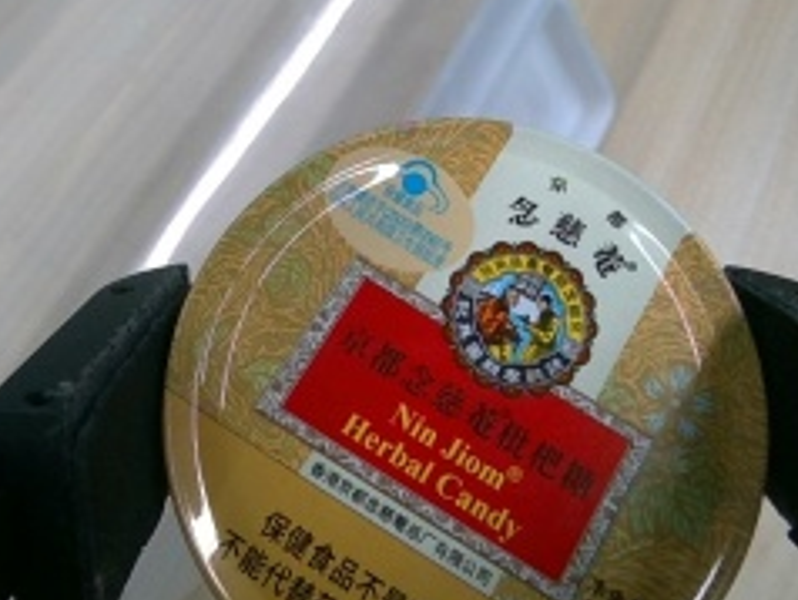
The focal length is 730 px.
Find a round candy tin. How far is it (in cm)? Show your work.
Location: (464, 390)
Opposite edges: (169, 393), (759, 393)
Apparent span = 759 - 169 = 590 px
True span ≈ 6.5 cm
Depth = focal length × true span / apparent span = 730 × 6.5 / 590 = 8.0 cm
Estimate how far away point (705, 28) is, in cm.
27.2
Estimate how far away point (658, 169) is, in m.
0.253
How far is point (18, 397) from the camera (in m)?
0.067
